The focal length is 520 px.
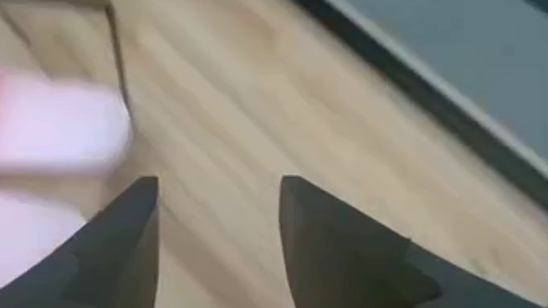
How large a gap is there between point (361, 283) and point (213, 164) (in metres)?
0.434

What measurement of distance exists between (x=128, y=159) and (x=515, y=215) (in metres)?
0.359

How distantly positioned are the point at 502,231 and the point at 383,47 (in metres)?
0.201

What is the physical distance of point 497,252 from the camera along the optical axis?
0.512 metres

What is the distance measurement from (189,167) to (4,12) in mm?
278

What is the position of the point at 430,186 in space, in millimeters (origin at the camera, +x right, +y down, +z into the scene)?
(141, 29, 524)

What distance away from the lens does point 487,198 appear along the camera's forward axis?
1.732ft

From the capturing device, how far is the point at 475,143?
0.536 m

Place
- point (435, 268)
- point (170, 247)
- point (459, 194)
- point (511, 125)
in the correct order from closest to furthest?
1. point (435, 268)
2. point (170, 247)
3. point (459, 194)
4. point (511, 125)

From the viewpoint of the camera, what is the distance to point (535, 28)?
64.95 inches

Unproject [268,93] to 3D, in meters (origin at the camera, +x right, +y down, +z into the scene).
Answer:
(-0.007, -0.062, 0.535)

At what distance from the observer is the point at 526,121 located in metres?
1.546

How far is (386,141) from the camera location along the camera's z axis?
1.753 feet

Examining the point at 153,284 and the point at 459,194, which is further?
the point at 459,194

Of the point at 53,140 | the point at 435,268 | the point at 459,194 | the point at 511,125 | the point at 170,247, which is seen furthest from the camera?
the point at 511,125

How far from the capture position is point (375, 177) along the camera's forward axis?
1.709 feet

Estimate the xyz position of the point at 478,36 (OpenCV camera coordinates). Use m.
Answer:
(0.584, -0.348, 1.621)

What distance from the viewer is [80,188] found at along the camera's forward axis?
1.436 ft

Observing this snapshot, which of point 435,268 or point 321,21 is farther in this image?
point 321,21

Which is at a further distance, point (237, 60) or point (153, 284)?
point (237, 60)

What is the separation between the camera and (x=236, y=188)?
49.9 centimetres

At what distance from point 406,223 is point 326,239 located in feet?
1.444

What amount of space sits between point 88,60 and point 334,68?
257 millimetres
